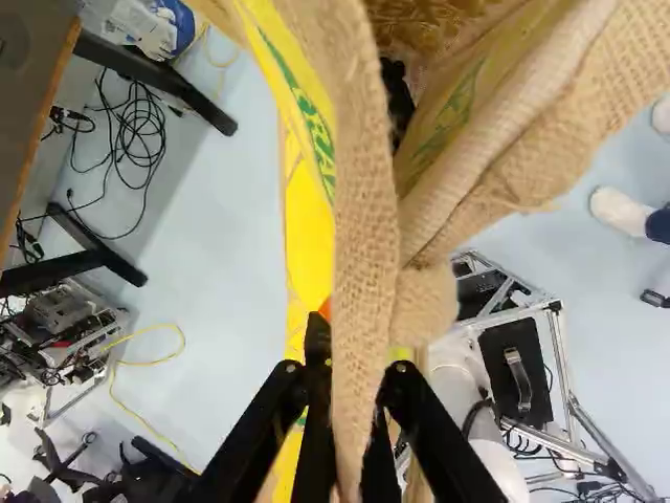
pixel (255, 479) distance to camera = 94 millimetres
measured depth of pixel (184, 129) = 1047 millimetres
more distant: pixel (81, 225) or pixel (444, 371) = Pixel (81, 225)
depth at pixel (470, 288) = 757 millimetres
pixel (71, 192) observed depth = 1191 millimetres
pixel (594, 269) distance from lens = 1041 millimetres
